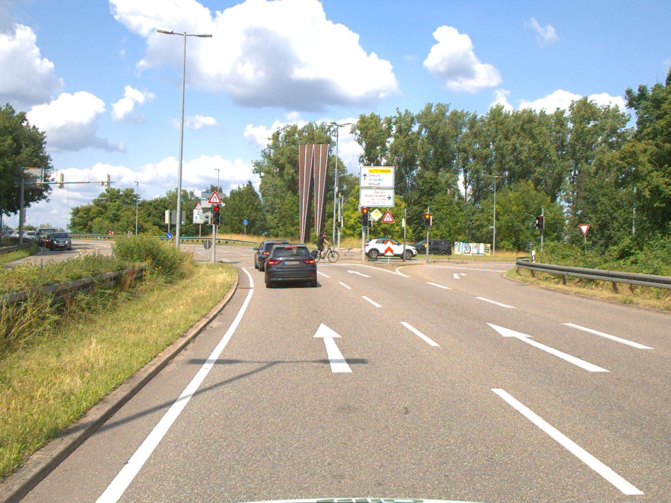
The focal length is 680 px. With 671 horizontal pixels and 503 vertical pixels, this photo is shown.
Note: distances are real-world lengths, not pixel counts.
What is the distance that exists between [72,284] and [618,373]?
821cm

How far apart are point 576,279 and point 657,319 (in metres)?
10.4

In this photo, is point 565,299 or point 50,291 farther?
point 565,299

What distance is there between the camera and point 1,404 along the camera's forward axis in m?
5.52

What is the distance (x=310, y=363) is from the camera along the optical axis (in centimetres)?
857

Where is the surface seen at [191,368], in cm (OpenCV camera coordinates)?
(-175, 135, 818)

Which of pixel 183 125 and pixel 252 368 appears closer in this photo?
pixel 252 368

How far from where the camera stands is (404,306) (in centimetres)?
1603

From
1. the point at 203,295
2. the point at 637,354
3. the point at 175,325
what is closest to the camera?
the point at 637,354

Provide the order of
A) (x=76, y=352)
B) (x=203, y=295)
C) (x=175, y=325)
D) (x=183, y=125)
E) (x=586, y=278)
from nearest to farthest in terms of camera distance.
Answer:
1. (x=76, y=352)
2. (x=175, y=325)
3. (x=203, y=295)
4. (x=586, y=278)
5. (x=183, y=125)

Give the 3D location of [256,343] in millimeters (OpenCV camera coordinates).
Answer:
(-1216, 1344, 10371)

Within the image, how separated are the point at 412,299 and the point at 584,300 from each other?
5.05 meters

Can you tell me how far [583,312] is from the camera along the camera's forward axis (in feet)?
50.7

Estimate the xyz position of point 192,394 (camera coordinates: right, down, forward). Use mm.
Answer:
(-1432, 1366, 6790)

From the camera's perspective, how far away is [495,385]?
729cm

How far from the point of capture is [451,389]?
7.05m

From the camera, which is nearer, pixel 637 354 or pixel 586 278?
pixel 637 354

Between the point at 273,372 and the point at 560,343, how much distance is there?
4.81 meters

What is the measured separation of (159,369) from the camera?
786 centimetres

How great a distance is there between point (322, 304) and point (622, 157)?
22711mm

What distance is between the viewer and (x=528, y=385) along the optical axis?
7397 millimetres

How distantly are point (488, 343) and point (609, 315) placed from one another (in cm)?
568

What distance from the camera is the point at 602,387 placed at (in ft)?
23.9
